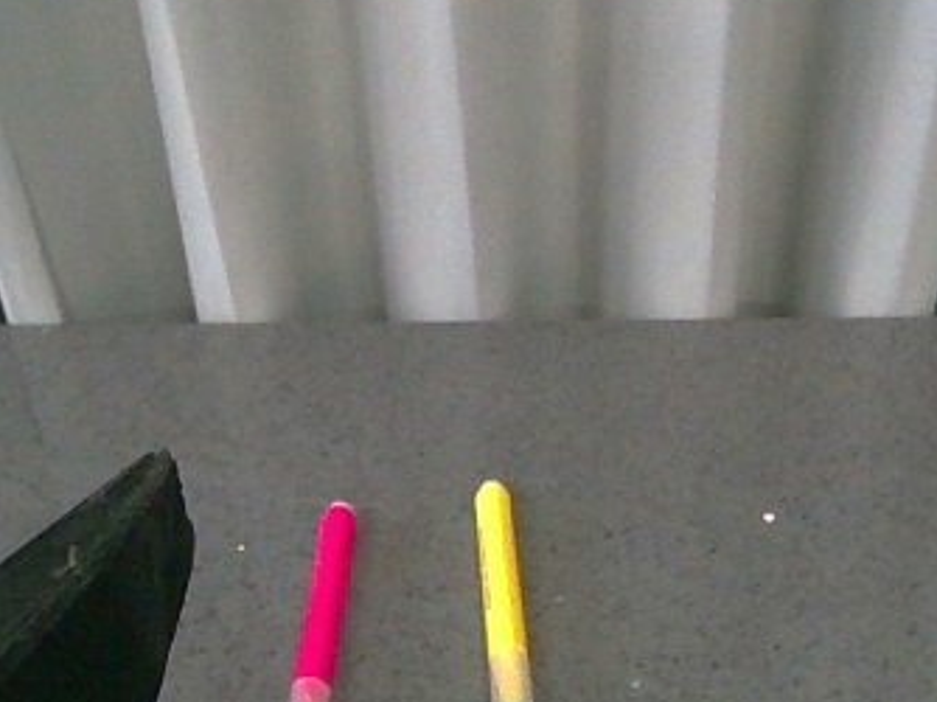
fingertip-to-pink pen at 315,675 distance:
37 cm
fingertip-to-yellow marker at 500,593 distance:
39 cm
